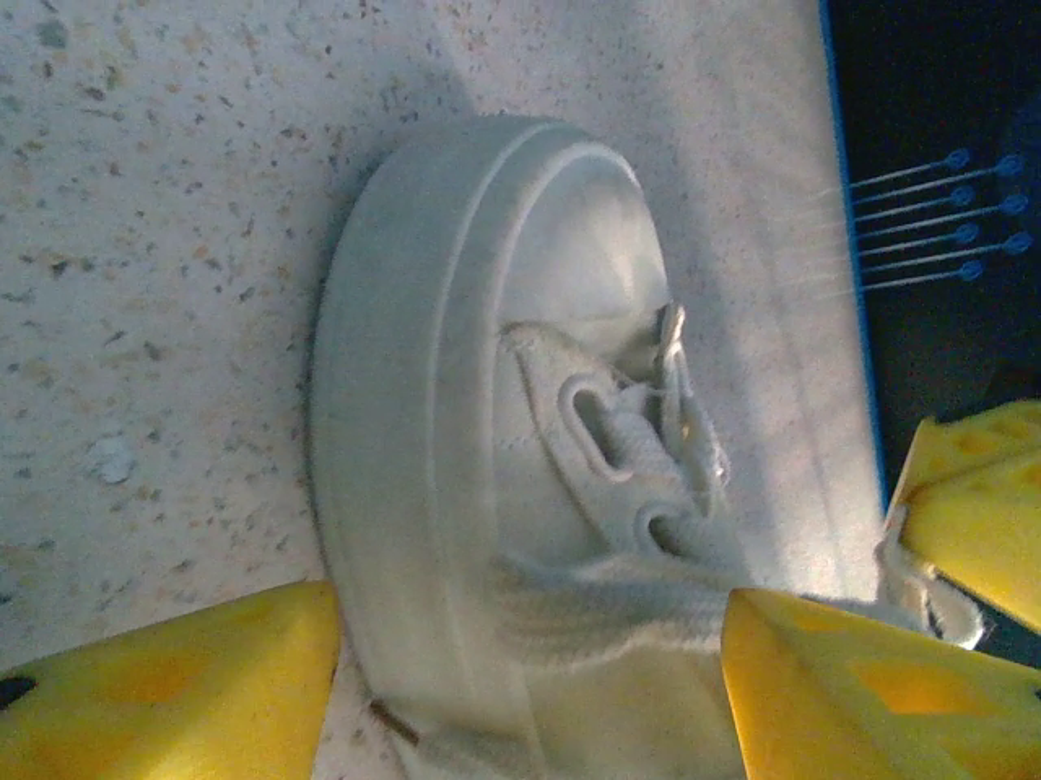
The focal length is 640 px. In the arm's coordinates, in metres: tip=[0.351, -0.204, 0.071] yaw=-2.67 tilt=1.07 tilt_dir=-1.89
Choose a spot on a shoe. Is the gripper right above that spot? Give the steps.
Shoe: pixel (518, 463)
Going straight down, the gripper lands at: (297, 589)
Offset right in the picture ~ 0.017 m
Offset up in the picture ~ 0.025 m
Picture right, in the arm's axes = (cos(yaw), sin(yaw)) = (cos(-2.67), sin(-2.67)) = (-0.891, -0.454)
Picture up, in the arm's axes = (-sin(yaw), cos(yaw)) = (0.454, -0.891)
Move = offset right * picture right + offset up * picture up = 0.017 * (-0.891, -0.454) + 0.025 * (0.454, -0.891) = (-0.004, -0.030) m
New position = tip + move = (0.351, -0.204) + (-0.004, -0.030) = (0.347, -0.234) m
Length of the move = sqrt((-0.004)**2 + (-0.030)**2) = 0.030 m
Lined up (within 0.02 m)? 0.030 >= 0.02, so no
